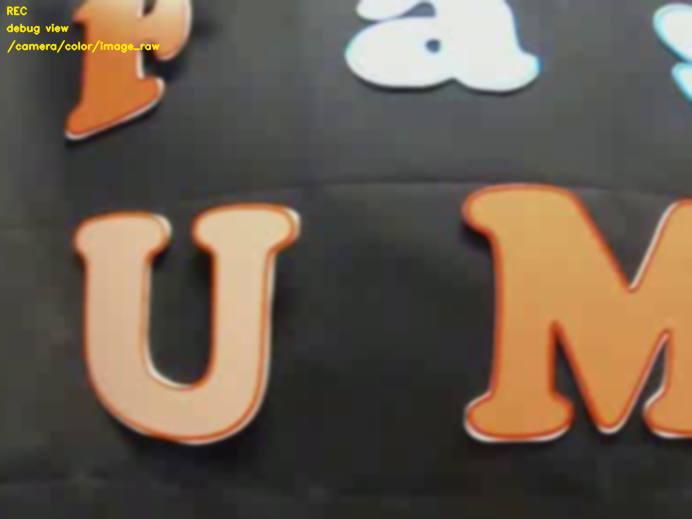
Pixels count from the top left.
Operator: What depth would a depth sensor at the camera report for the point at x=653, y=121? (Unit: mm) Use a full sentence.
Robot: Looking through the camera, the point at x=653, y=121 is about 603 millimetres away.
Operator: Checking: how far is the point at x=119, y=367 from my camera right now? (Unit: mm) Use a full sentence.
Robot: The depth of the point at x=119, y=367 is 641 millimetres.
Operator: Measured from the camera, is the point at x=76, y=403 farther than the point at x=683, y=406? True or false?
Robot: true
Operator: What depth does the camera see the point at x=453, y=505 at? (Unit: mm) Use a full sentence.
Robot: Relative to the camera, the point at x=453, y=505 sits at a depth of 549 millimetres.
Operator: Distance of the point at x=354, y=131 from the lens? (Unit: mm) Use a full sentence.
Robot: The point at x=354, y=131 appears at a camera distance of 653 millimetres.
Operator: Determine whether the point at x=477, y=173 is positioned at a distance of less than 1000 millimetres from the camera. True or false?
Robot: true
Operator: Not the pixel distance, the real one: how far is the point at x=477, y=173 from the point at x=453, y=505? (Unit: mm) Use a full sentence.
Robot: distance from the point at x=477, y=173 to the point at x=453, y=505 is roughly 411 millimetres
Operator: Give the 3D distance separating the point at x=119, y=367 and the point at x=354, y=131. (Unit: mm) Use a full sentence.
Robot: The point at x=119, y=367 and the point at x=354, y=131 sit about 417 millimetres from each other.
